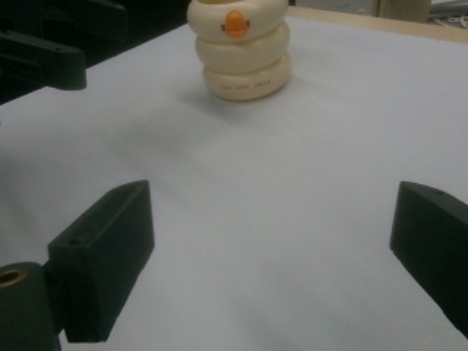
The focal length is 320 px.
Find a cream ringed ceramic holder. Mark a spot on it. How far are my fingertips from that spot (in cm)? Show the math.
Where the fingertips would meet: at (267, 193), depth: about 11.2 cm
Cream ringed ceramic holder: at (242, 29), depth: about 28.9 cm
Forward = object depth - fingertip depth = 28.9 - 11.2 = 17.7 cm
Right of the fingertips: about -0.9 cm
Down from the fingertips: about -13.9 cm
Straight-line distance = sqrt(forward^2 + right^2 + down^2) = sqrt(17.7^2 + (-0.9)^2 + (-13.9)^2) = 22.5 cm
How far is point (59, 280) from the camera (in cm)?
6.6
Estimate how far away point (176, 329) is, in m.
0.185
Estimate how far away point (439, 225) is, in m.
0.078
